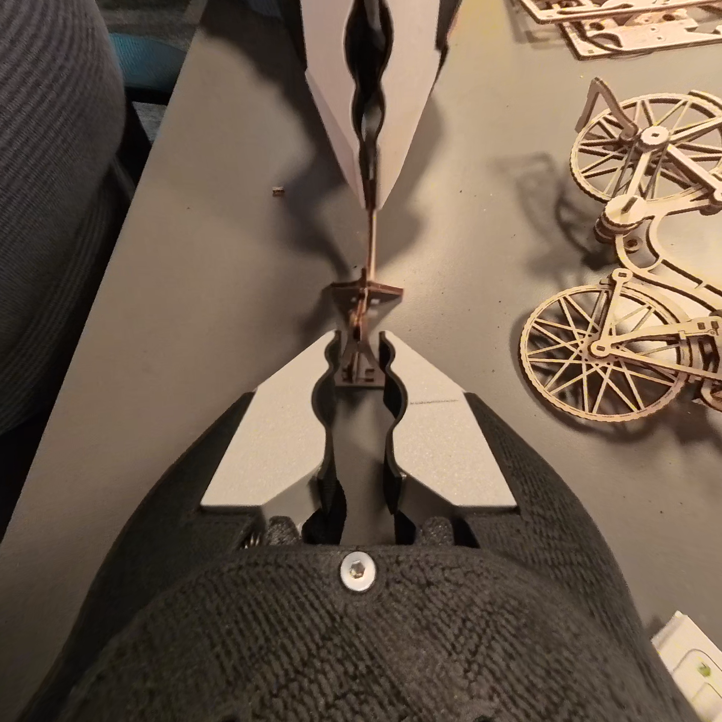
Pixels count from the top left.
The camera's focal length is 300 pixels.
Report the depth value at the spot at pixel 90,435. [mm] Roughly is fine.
147 mm
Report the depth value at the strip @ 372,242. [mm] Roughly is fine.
160 mm
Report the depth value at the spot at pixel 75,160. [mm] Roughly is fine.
163 mm
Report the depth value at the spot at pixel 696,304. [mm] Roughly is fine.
159 mm
